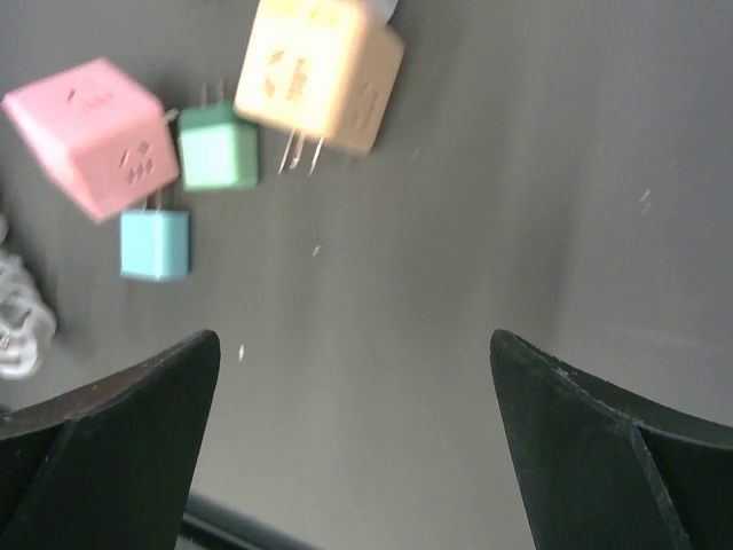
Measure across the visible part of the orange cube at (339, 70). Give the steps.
Actual size ≈ 7.1 cm
Endpoints: (250, 41), (391, 88)
Size in pixels = √((391 − 250)² + (88 − 41)²) = 149 px
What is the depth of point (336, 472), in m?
0.278
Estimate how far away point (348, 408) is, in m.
0.270
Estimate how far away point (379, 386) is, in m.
0.260
